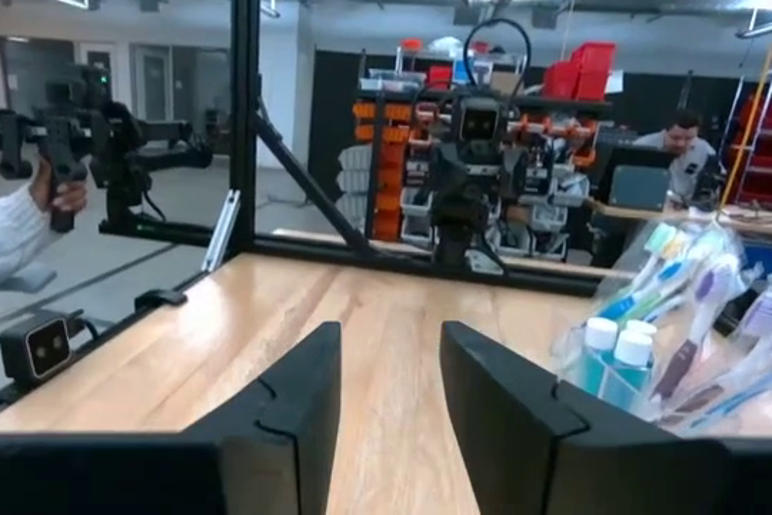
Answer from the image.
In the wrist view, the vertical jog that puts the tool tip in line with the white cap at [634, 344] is 131 mm down.
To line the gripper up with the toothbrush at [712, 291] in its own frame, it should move 246 mm to the right and 77 mm down.
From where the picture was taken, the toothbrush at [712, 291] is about 319 mm away.
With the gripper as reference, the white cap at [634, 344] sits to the right.
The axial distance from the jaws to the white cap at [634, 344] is 215 mm.
